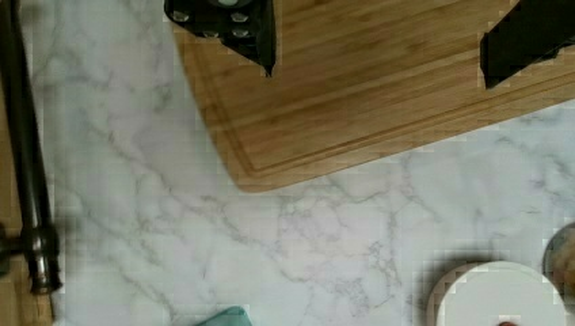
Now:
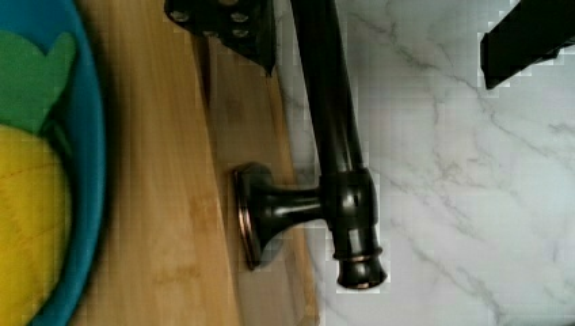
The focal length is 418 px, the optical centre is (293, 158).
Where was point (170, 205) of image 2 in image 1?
out of view
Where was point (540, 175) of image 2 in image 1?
[195, 226]
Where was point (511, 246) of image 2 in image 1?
[179, 270]
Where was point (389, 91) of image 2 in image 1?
[110, 172]
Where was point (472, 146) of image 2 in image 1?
[158, 207]
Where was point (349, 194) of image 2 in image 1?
[38, 240]
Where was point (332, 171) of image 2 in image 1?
[29, 227]
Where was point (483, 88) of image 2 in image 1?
[165, 172]
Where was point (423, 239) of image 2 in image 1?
[128, 269]
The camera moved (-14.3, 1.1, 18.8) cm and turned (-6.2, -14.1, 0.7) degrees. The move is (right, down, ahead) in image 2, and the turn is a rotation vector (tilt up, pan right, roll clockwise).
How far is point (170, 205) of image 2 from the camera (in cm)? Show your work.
Match in image 1: out of view, so can't triangulate
Depth ≈ 18.1 cm
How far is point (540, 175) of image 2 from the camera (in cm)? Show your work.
Match in image 1: (195, 226)
Lens distortion: small
With the camera's turn undone = (195, 226) rotated by (6.2, 14.1, -0.7) degrees = (301, 179)
Shift in x = 301 - 540 = -239 px
Pixels from centre = 301 - 293 = 8 px
Depth = (focal length · move right - pixels from centre · move ahead) / shift = (418 · (-14.3) - 8 · 18.8) / (-239) = (-5977.4 - 150.4) / (-239) = -6127.8 / (-239) = 25.6 cm
